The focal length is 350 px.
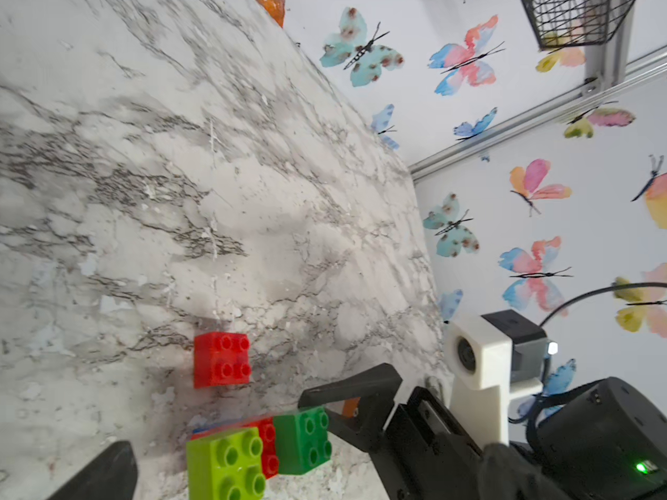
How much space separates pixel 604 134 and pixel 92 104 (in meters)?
0.842

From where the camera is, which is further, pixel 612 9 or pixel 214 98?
pixel 612 9

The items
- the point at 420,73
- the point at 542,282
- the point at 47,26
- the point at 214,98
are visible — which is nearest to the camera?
the point at 47,26

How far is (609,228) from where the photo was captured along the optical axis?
69.5 centimetres

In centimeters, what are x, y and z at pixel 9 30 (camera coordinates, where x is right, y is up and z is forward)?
(-17.9, 11.4, 18.3)

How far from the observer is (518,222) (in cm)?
78.8

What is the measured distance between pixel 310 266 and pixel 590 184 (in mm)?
634

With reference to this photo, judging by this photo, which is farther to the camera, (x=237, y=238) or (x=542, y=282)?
(x=542, y=282)

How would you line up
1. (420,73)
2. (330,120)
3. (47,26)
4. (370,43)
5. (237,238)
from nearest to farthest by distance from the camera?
(47,26) < (237,238) < (330,120) < (370,43) < (420,73)

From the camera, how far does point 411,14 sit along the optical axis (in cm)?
55.1

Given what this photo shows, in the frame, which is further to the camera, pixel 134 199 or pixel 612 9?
pixel 612 9

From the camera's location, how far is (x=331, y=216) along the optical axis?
0.449m

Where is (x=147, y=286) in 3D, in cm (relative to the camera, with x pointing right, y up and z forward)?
(-11.7, -2.2, 21.3)

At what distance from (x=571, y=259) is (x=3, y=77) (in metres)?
0.842

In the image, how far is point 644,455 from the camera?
18.9 centimetres

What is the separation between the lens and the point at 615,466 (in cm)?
19.6

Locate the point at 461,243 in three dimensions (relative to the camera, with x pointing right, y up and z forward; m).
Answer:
(0.290, 0.012, 0.841)

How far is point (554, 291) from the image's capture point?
2.410 ft

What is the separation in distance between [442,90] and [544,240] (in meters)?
0.349

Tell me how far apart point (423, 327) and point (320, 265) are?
1.038 ft

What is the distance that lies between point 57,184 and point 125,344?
0.091 metres

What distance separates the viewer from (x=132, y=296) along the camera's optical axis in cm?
20.3

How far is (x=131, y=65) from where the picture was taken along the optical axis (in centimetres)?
24.7
